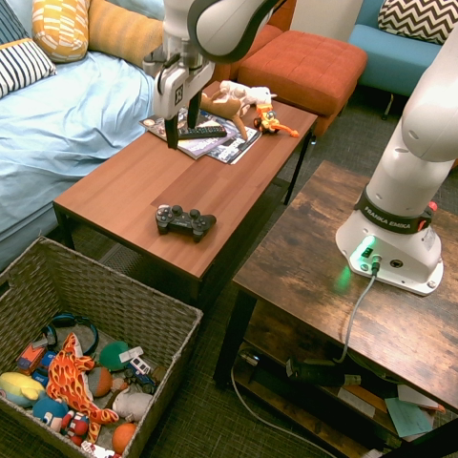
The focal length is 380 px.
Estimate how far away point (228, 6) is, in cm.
48.9
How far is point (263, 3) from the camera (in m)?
0.48
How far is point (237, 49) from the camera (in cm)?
52.3
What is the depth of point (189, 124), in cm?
83.4
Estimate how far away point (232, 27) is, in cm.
50.2
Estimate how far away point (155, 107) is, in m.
0.67
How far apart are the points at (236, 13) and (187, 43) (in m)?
0.15
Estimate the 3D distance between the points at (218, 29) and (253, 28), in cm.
4.7
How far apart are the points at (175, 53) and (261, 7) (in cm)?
20.0
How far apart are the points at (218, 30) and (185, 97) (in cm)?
20.5
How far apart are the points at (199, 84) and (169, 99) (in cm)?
12.8
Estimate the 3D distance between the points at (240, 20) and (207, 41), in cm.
5.3
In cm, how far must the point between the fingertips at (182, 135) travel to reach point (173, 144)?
4.9
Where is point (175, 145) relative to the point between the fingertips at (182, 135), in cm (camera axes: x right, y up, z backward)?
-1.4, -2.9, 3.7
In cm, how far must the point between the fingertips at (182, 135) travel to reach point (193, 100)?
7.6
